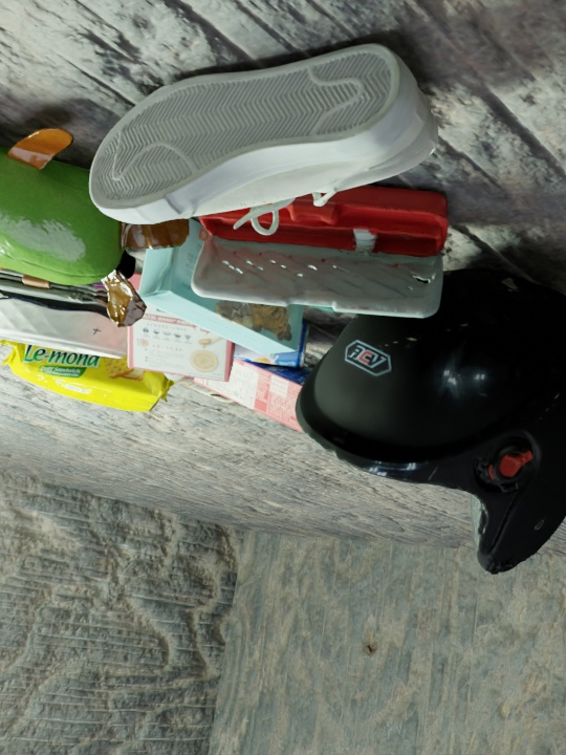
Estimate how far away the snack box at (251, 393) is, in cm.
111.4
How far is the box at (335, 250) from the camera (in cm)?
76.7
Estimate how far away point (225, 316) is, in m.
0.883
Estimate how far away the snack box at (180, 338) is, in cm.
101.5
